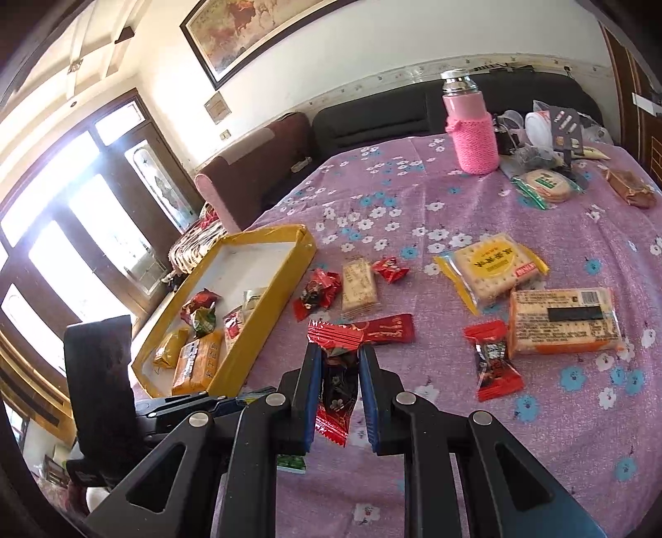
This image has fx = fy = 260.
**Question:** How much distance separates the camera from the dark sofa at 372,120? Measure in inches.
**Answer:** Maybe 51.6 inches.

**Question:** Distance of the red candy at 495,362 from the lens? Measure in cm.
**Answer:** Maybe 16.0 centimeters.

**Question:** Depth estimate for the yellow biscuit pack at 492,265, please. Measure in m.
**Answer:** That's 0.213 meters.

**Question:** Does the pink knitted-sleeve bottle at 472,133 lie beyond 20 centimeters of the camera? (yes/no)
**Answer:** Yes.

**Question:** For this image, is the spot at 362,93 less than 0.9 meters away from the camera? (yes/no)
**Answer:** No.

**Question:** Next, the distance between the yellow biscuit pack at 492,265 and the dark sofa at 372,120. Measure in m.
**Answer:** I get 1.474 meters.

